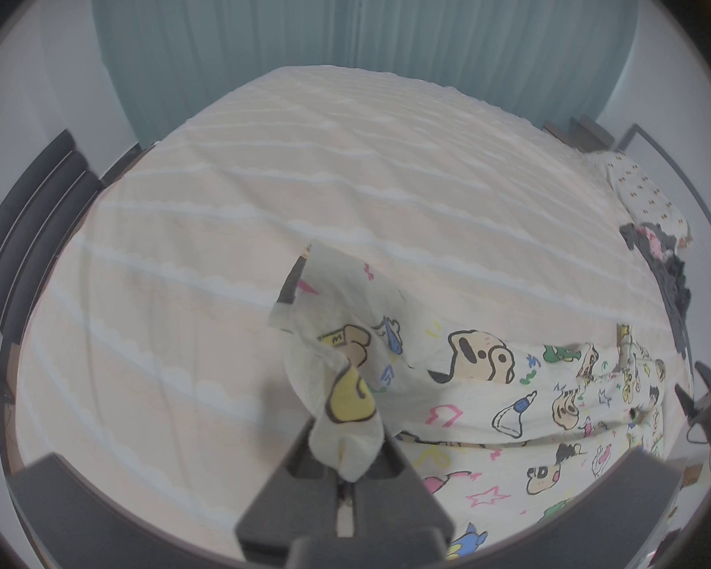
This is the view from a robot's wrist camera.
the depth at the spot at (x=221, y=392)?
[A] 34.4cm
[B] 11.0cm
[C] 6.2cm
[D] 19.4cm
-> [B] 11.0cm
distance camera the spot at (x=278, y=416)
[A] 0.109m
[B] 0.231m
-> [A] 0.109m
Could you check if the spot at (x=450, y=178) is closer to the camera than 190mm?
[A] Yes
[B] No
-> [B] No
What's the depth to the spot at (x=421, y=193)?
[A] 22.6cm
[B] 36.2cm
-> [A] 22.6cm
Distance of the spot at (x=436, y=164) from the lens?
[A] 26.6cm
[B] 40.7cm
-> [A] 26.6cm
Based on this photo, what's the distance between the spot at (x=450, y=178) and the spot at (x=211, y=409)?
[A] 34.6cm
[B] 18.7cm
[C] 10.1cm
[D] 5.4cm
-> [A] 34.6cm
